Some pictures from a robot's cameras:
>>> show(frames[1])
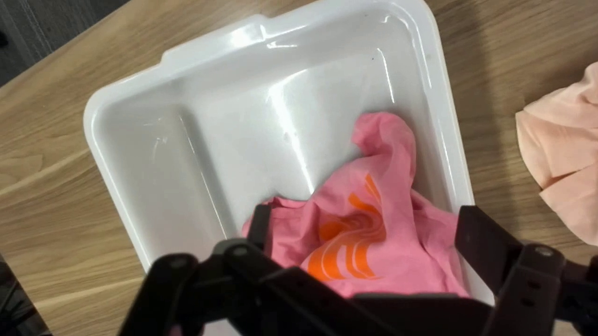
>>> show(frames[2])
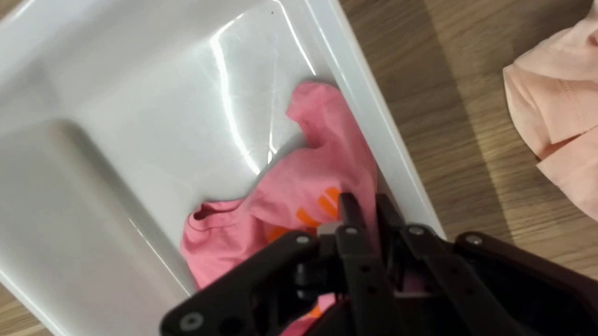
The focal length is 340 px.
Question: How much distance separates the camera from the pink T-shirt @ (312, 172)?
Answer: 19.9 cm.

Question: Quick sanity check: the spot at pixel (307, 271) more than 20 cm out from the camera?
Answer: No.

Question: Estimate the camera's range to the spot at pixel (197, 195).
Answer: 30.1 cm.

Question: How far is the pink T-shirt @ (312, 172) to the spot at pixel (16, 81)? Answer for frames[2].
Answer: 15.6 cm.

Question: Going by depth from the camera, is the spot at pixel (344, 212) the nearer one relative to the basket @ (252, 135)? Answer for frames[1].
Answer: Yes.

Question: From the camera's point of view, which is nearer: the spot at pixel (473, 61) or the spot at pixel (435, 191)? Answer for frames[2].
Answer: The spot at pixel (473, 61).

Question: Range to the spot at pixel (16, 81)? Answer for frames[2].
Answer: 17.0 cm.

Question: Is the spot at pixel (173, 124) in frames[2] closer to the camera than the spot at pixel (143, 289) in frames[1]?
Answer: No.

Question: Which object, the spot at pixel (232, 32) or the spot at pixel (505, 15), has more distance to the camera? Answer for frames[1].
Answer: The spot at pixel (505, 15).

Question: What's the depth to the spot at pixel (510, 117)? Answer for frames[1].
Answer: 28.2 cm.

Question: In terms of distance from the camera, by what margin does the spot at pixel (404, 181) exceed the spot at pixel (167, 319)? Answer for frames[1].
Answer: 14.2 cm.

